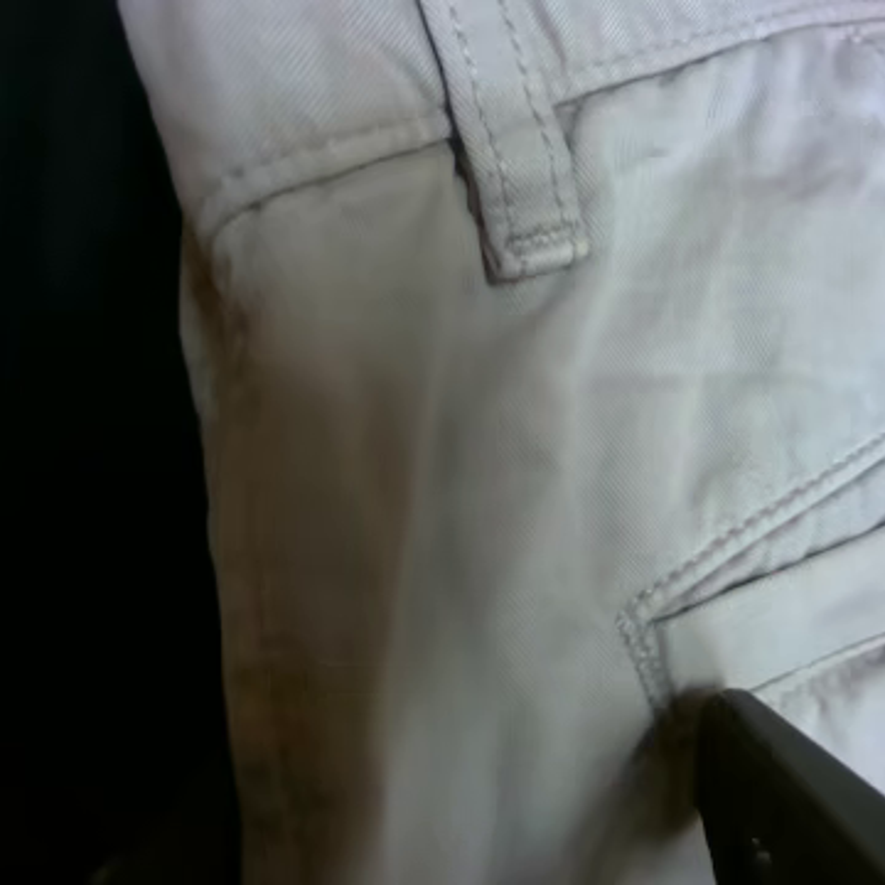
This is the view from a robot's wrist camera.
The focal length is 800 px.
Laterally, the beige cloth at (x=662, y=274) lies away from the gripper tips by 2.0 cm right.
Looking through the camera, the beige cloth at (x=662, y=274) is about 9.2 cm away.
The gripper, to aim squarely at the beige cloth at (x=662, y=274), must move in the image up.
